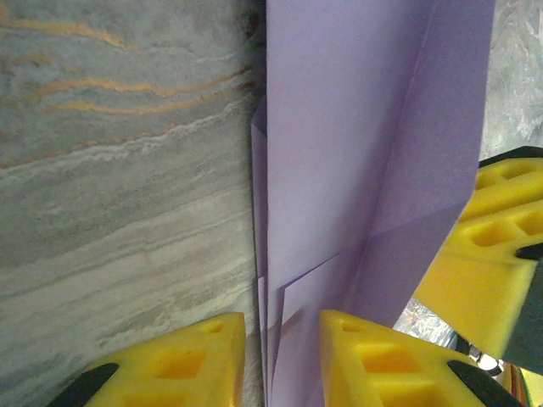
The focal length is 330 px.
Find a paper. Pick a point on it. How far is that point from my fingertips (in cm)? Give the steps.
Where the fingertips would meet: pixel (280, 329), depth ~ 9.3 cm
Paper: pixel (368, 125), depth ~ 9.7 cm
Ahead = object depth - fingertip depth = 9.7 - 9.3 = 0.4 cm
Right of the fingertips ~ 2.6 cm
Down from the fingertips ~ -5.8 cm
Total distance = sqrt(ahead**2 + right**2 + down**2) = sqrt(0.4**2 + 2.6**2 + (-5.8)**2) = 6.4 cm
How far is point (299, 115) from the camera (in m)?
0.083
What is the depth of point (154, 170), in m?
0.065
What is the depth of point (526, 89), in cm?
24.8
